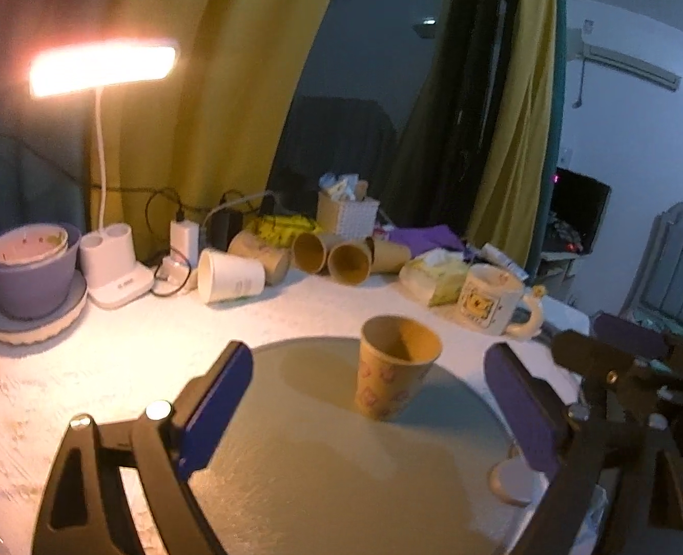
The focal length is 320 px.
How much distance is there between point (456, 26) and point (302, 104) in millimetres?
860

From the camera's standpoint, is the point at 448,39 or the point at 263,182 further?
the point at 448,39

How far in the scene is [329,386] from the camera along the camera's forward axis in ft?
1.063

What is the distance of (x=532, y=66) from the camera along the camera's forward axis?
36.82 inches

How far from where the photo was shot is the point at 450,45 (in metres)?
0.966

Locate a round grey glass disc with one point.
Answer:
(317, 494)

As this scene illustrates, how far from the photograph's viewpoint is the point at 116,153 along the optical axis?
333 mm

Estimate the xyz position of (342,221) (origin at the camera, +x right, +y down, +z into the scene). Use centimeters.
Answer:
(0.2, -11.2, 62.2)

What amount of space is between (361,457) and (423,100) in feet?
3.876

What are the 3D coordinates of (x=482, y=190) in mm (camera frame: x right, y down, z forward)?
(577, -355, 1170)

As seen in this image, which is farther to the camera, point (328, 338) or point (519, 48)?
point (519, 48)

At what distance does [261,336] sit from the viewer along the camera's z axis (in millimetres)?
385

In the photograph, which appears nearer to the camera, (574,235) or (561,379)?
(561,379)

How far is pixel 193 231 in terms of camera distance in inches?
17.47

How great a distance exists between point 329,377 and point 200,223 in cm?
33.1

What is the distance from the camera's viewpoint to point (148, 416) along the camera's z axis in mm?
74

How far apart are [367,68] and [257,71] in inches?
21.68

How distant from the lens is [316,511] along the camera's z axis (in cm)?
19.3
